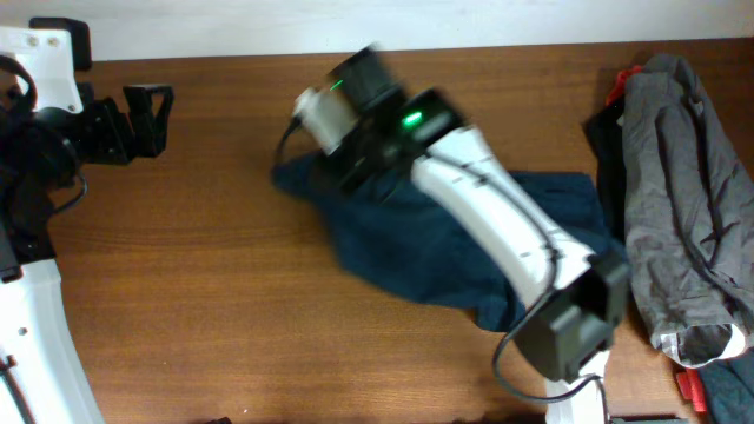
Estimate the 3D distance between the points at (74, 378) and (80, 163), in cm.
19.7
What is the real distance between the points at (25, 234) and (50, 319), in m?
0.062
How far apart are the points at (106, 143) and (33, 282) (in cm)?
17.6
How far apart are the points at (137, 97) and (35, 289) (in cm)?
20.4
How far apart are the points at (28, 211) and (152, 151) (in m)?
0.155
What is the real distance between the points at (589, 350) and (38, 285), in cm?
46.4
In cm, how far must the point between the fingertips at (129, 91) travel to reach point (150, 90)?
8.6
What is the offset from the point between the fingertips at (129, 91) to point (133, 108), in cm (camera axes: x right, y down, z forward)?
4.0, 3.4, -7.6
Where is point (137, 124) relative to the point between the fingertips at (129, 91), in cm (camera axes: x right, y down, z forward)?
4.2, 4.8, -7.4
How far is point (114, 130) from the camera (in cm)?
48.9
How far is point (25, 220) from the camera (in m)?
0.372
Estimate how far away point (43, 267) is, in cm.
38.2
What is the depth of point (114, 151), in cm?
50.5
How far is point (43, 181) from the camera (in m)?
0.442
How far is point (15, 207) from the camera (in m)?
0.367
